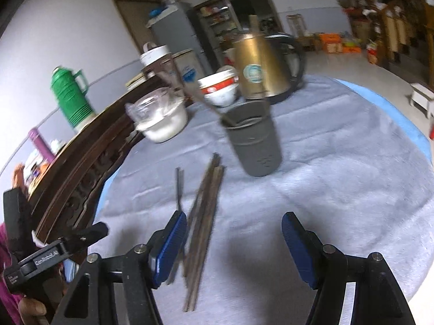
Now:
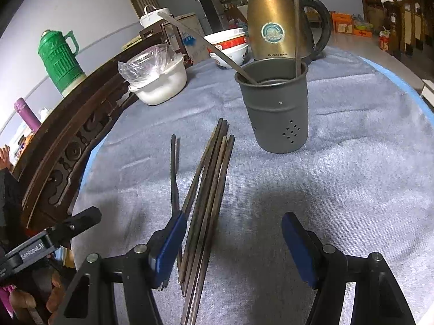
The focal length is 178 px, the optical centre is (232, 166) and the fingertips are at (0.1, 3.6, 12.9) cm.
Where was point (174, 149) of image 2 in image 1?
[178, 179]
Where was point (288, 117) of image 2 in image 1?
[262, 147]
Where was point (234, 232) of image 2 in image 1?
[225, 237]
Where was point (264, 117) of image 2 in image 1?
[244, 150]
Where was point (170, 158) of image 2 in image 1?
[176, 186]
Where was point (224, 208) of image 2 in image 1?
[217, 221]
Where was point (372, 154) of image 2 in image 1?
[336, 167]
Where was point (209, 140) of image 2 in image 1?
[205, 171]
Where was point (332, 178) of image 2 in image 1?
[299, 190]
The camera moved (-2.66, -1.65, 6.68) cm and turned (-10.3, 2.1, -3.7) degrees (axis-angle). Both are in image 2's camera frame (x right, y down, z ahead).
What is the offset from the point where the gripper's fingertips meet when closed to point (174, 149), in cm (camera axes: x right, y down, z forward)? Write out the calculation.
Match in image 1: (178, 179)
Lens distortion: small
With the camera's turn undone = (178, 179) rotated by (10.3, -2.1, 3.7) degrees = (171, 143)
Parallax in y = 143 - 149 = -6 px, too small to triangulate
Depth by eye: about 28.4 cm
Right of the camera: about -9.5 cm
Down from the camera: about -2.7 cm
Offset = (right, down, depth) - fingertips = (-9.5, -2.7, 28.4) - (0.1, 3.6, 12.9) = (-9.6, -6.3, 15.5) cm
Between the fingers? no
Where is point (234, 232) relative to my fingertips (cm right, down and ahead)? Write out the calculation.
Match in image 1: (225, 237)
Lens distortion: too large to triangulate
Depth by eye: about 18.0 cm
Right of the camera: about 0.3 cm
Down from the camera: about 7.0 cm
Offset = (right, down, depth) - fingertips = (0.3, 7.0, 18.0) - (0.1, 3.6, 12.9) = (0.2, 3.4, 5.1) cm
Between the fingers? no
